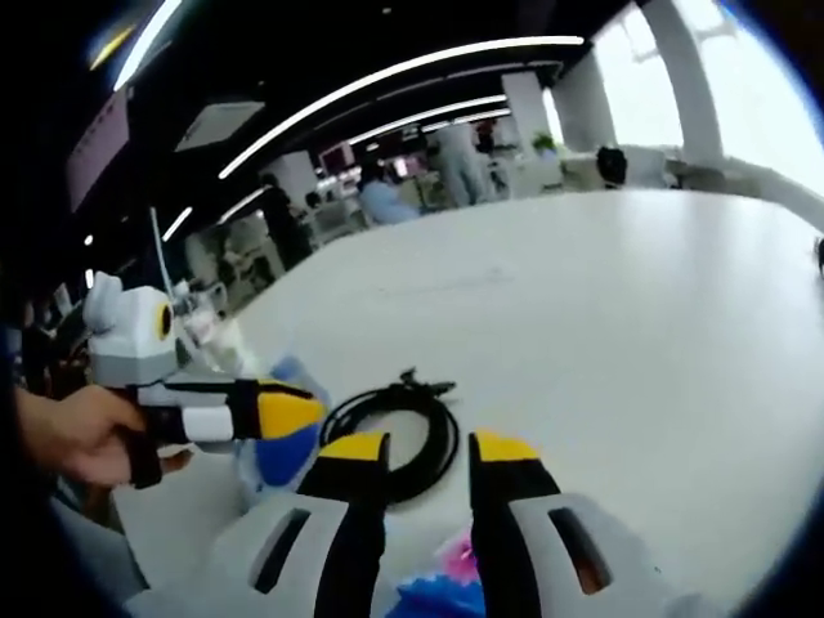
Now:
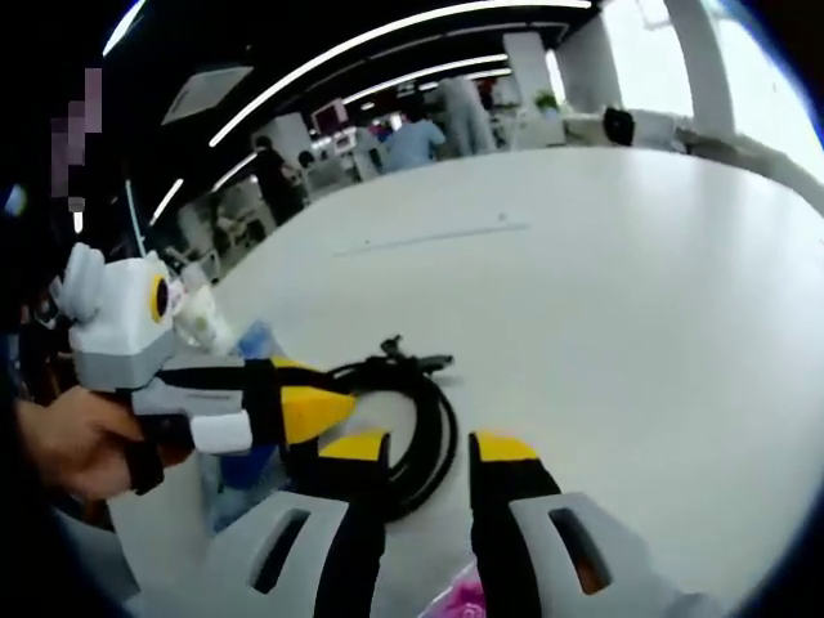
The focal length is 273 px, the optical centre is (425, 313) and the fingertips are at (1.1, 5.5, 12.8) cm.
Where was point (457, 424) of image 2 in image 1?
[459, 434]
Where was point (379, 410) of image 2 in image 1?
[396, 424]
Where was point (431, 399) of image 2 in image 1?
[441, 417]
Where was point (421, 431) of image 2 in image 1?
[433, 438]
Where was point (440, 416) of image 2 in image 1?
[447, 429]
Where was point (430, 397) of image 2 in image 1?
[440, 415]
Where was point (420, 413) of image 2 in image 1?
[431, 428]
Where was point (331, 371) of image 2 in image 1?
[357, 395]
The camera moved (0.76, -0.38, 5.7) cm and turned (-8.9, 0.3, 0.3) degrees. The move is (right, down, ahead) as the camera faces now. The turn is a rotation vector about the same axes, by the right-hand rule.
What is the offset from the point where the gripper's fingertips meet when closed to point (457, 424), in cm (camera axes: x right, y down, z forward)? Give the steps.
In image 1: (459, 434)
Lens distortion: too large to triangulate
Depth by eye ~ 14.5 cm
Right of the camera ~ 1.8 cm
Down from the camera ~ 6.3 cm
From the fingertips = (right, down, depth) - fingertips = (1.8, 6.3, 14.5) - (1.1, 5.5, 12.8) = (0.7, 0.8, 1.7) cm
Is that point where the fingertips would close? no
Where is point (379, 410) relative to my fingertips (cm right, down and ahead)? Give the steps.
In image 1: (396, 424)
Lens distortion: too large to triangulate
Depth by eye ~ 16.7 cm
Right of the camera ~ -3.0 cm
Down from the camera ~ 6.3 cm
From the fingertips = (right, down, depth) - fingertips = (-3.0, 6.3, 16.7) - (1.1, 5.5, 12.8) = (-4.1, 0.8, 3.9) cm
Is that point where the fingertips would close? no
